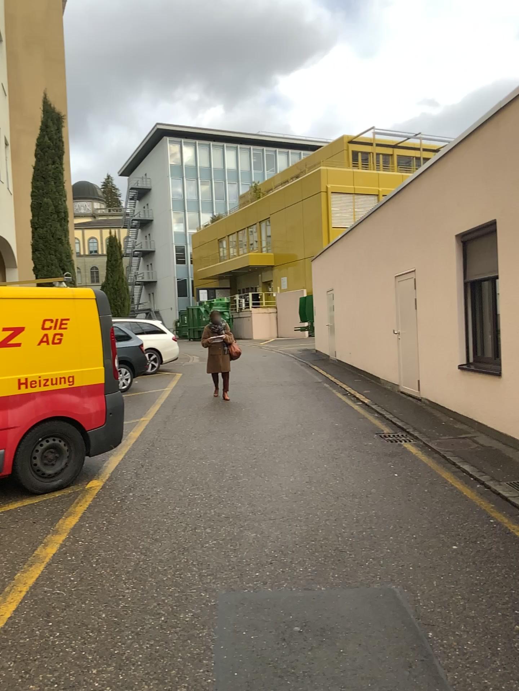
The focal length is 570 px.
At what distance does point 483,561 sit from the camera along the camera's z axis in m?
3.55

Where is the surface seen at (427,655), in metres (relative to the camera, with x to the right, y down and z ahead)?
(0.79, 1.48, 2.67)

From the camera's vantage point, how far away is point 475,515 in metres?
4.28

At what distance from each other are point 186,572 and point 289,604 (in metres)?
0.75

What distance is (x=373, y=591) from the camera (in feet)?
10.3

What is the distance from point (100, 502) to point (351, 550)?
2195mm

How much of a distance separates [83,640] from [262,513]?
1.86 meters

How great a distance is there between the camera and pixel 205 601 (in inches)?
124

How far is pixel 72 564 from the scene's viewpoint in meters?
3.66

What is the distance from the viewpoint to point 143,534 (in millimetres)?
4082

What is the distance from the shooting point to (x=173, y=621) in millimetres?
2959

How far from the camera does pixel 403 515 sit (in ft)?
14.3

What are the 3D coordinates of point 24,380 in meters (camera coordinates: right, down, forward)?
(-2.04, 0.37, 5.00)

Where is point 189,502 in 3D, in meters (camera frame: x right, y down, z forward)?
(-0.57, 1.34, 4.69)

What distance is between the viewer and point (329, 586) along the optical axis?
3330mm
